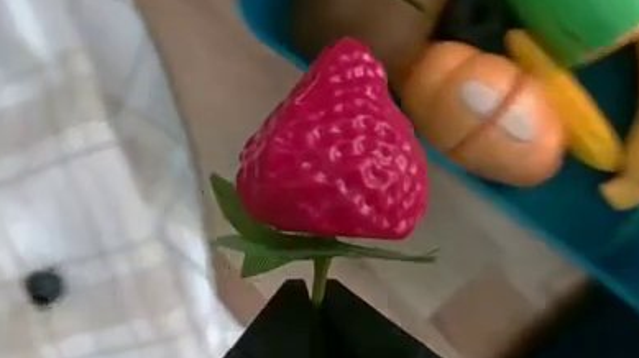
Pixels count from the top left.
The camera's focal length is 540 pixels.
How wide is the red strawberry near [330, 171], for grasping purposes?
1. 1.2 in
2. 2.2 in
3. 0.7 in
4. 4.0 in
1
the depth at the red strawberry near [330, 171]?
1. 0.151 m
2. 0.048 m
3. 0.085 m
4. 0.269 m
3
